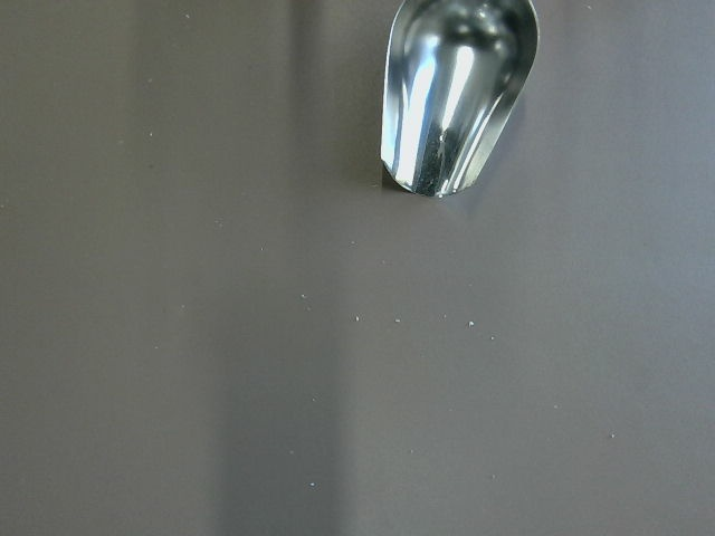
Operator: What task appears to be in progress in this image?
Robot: Apparently scooping, though nothing is visibly being scooped
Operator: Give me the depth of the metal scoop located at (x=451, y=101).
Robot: 352 mm
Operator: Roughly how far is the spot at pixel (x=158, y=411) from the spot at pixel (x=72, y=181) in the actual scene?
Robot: 185 mm
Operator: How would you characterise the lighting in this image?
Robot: Dim and uneven, with bright reflections
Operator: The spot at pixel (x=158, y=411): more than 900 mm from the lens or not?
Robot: no
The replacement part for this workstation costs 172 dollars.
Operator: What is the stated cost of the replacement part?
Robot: 172 dollars
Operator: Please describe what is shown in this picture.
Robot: The picture shows a shiny metal scoop at the top of the view, above a plain dark grey surface dotted with small pale specks.
